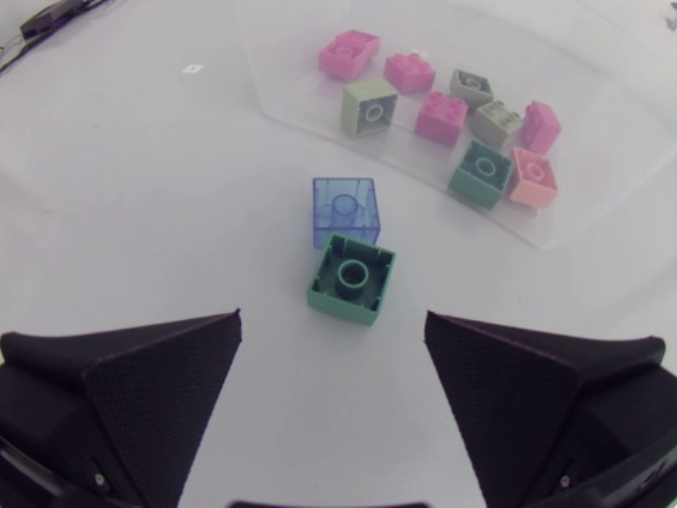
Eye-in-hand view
Query: Compute the depth of the spot at pixel column 552, row 65 in camera coordinates. Measure in meters.
Result: The spot at pixel column 552, row 65 appears at a camera distance of 0.087 m.
Query: Not the pixel distance, the real one: how far is the spot at pixel column 281, row 412 from the translucent blue plastic brick at pixel column 349, row 212, in meters?
Result: In the real scene, the spot at pixel column 281, row 412 and the translucent blue plastic brick at pixel column 349, row 212 are separated by 0.099 m, point to point.
Query: depth from camera for the spot at pixel column 230, row 247
Measure in meters.
Result: The picture puts the spot at pixel column 230, row 247 at a depth of 0.164 m.
